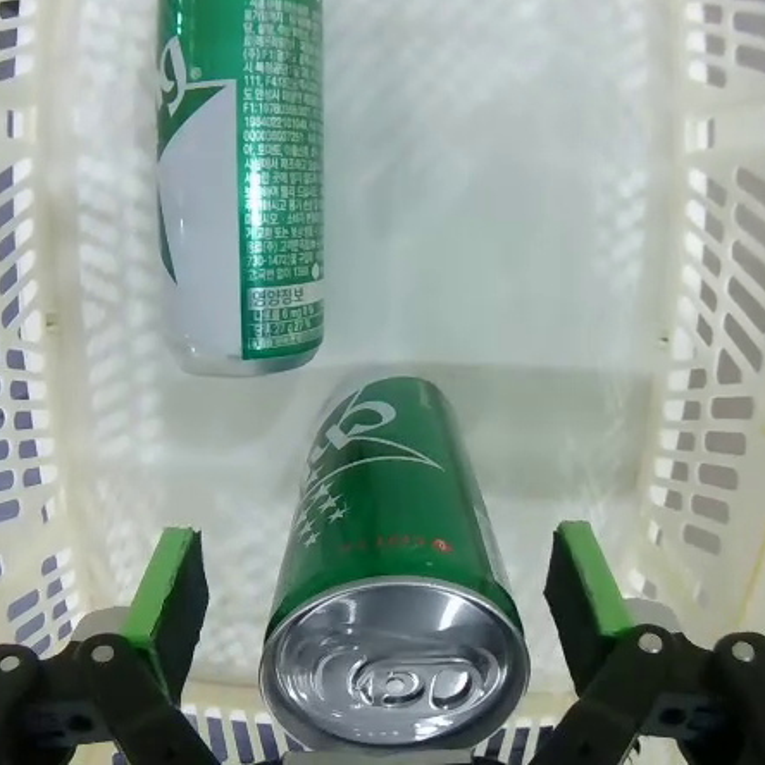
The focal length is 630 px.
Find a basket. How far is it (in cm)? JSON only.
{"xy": [605, 180], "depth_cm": 20.3}
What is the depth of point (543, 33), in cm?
19.1
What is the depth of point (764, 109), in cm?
13.7
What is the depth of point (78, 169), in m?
0.212
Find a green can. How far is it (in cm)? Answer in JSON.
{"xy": [238, 33], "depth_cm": 15.3}
